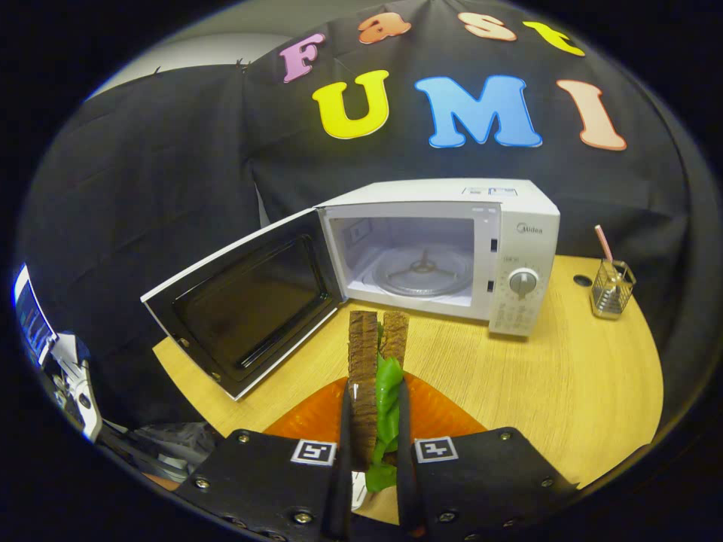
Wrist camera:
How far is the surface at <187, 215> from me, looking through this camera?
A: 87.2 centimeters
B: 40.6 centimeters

A

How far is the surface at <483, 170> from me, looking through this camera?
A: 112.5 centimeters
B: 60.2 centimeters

B

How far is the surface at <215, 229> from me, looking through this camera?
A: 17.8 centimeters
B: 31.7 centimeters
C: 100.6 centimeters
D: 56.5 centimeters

C

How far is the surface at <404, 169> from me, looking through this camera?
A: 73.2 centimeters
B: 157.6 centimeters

A

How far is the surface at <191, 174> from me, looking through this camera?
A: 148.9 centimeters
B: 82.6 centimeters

B

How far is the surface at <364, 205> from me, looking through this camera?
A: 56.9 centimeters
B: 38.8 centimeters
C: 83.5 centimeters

B

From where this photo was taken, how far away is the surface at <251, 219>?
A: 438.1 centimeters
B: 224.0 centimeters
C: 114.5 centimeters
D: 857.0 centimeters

C

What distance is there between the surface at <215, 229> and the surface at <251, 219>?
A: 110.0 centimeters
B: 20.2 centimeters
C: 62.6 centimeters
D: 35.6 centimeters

B

